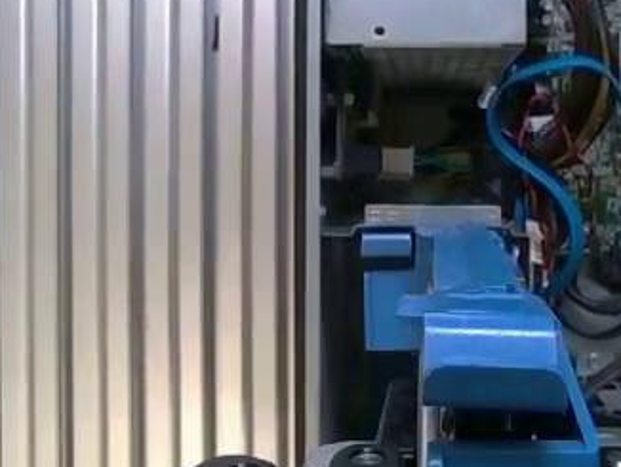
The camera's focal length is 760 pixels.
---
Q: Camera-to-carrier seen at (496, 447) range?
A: ~10.2 cm.
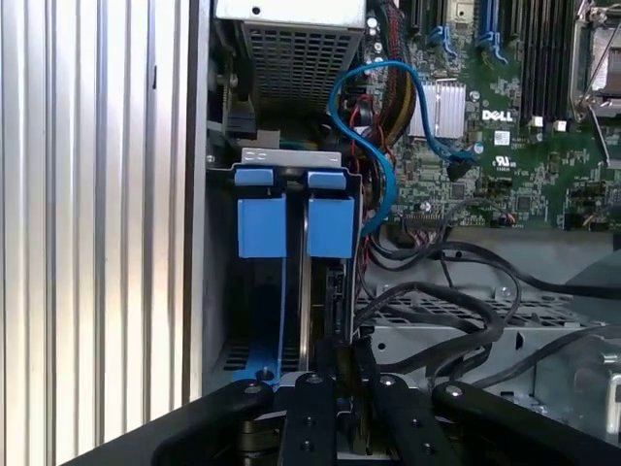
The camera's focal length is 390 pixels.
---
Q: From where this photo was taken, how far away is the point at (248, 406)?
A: ~9.4 cm.
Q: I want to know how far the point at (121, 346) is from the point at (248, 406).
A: ~26.6 cm.
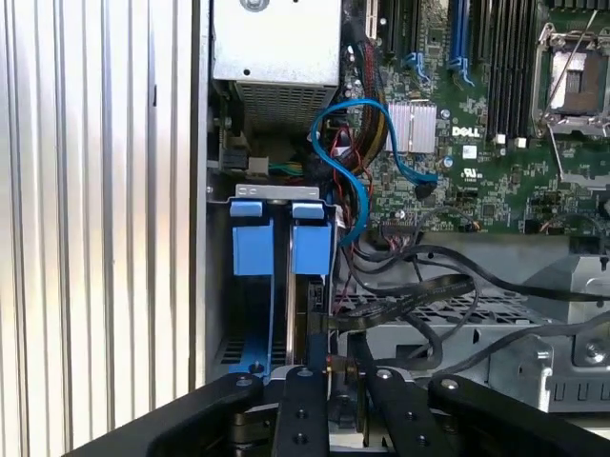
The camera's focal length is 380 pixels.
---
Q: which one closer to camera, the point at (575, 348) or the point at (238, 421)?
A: The point at (238, 421).
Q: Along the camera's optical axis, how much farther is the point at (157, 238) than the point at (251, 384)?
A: ~24.1 cm.
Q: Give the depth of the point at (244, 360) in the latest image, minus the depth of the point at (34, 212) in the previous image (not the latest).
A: -5.1 cm.
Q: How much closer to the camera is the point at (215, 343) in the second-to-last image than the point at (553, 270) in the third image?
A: 8.5 cm.
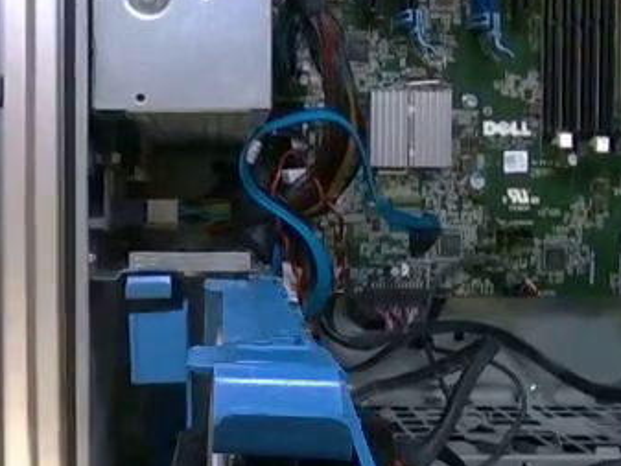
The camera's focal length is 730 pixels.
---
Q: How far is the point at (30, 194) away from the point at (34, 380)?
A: ~10.7 cm.
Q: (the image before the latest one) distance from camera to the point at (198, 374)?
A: ~19.3 cm.
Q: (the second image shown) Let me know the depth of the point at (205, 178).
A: ~15.9 cm.
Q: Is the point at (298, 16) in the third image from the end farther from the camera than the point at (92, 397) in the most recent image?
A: No.
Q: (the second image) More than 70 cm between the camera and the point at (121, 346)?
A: No.
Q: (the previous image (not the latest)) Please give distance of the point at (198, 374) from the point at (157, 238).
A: ~18.3 cm.
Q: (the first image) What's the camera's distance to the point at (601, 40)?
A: ~29.3 cm.
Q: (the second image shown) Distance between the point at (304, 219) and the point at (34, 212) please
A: ~25.0 cm.
